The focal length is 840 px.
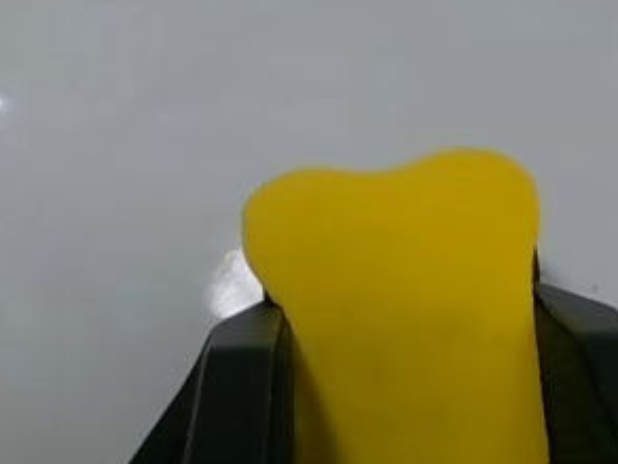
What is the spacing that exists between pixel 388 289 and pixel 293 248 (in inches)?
0.48

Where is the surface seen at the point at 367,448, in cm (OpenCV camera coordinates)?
(0.6, 2.3, 8.7)

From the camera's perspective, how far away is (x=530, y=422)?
0.284 feet

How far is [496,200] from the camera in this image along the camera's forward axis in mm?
101

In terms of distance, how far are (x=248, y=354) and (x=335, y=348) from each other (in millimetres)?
14

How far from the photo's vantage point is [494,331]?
9.2cm

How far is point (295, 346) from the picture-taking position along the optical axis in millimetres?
93

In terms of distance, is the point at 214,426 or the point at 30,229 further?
the point at 30,229

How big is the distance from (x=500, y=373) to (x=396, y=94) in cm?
6.5

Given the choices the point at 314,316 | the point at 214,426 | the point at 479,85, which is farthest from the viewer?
the point at 479,85

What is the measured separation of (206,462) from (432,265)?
0.04m

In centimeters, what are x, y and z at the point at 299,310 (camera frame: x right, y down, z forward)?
(-0.1, 0.9, 9.5)

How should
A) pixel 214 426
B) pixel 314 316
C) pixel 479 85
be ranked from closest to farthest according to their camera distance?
pixel 214 426 → pixel 314 316 → pixel 479 85

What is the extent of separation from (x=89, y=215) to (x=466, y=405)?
80mm

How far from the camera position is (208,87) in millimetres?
150

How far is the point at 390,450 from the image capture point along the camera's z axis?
3.40 inches

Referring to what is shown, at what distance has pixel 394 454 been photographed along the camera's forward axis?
0.09 meters

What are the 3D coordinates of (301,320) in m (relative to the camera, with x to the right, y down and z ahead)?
(-0.001, 0.010, 0.094)

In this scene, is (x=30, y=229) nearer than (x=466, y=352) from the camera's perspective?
No

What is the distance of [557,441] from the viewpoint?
83 mm

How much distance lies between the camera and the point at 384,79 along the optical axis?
0.14 m
